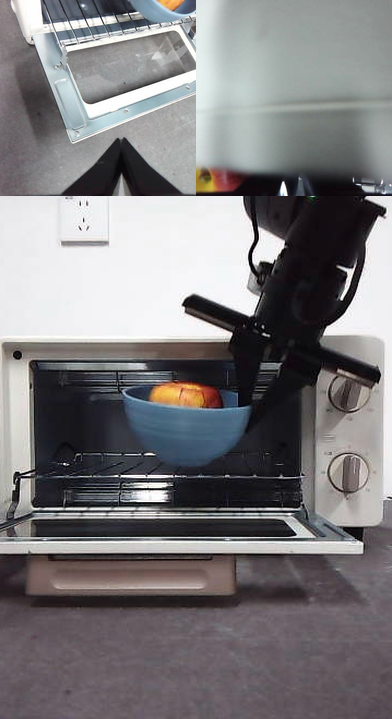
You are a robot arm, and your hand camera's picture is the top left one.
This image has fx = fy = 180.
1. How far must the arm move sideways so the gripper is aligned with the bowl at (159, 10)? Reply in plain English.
Measured sideways from the fingers, the position of the bowl at (159, 10) is 4.6 cm right.
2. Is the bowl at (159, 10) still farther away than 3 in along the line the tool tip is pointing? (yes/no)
Yes.
